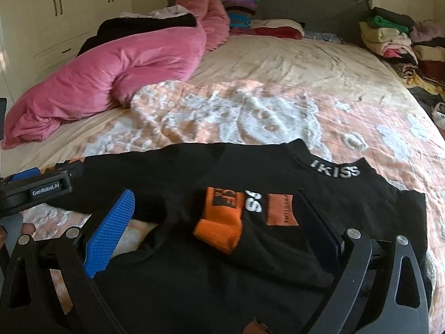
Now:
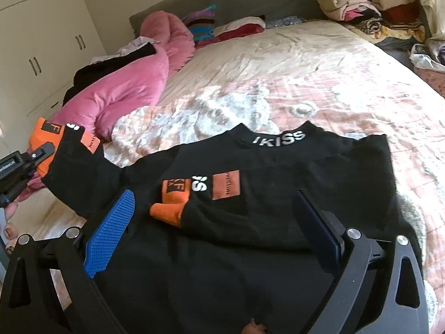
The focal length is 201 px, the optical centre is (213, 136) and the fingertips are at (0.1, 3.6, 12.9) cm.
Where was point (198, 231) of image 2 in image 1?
[252, 264]
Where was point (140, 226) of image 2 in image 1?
[170, 239]
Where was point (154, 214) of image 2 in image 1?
[199, 233]
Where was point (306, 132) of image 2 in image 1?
[361, 169]
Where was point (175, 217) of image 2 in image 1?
[228, 243]
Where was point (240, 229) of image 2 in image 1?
[300, 267]
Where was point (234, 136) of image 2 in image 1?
[291, 152]
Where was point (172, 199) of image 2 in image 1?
[221, 215]
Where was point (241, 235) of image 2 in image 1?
[300, 274]
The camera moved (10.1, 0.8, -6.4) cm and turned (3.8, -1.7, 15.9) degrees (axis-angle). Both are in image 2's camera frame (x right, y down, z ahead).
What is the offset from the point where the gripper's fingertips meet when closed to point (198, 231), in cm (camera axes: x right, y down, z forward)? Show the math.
In image 1: (252, 264)
Lens distortion: too large to triangulate
Depth ≈ 22.2 cm
Right of the camera ≈ -1.9 cm
Down from the camera ≈ 11.5 cm
From the fingertips = (right, down, depth) - fingertips = (-1.9, 11.5, 22.2) - (0.1, 3.6, 12.9) = (-2.0, 7.9, 9.3) cm
Is that point where the fingertips would close? no
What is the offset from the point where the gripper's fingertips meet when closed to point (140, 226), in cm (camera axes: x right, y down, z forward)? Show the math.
In image 1: (170, 239)
Lens distortion: too large to triangulate
Depth ≈ 26.0 cm
Right of the camera ≈ -10.7 cm
Down from the camera ≈ 13.3 cm
From the fingertips = (right, down, depth) - fingertips = (-10.7, 13.3, 26.0) - (0.1, 3.6, 12.9) = (-10.8, 9.7, 13.1) cm
Is that point where the fingertips would close? no
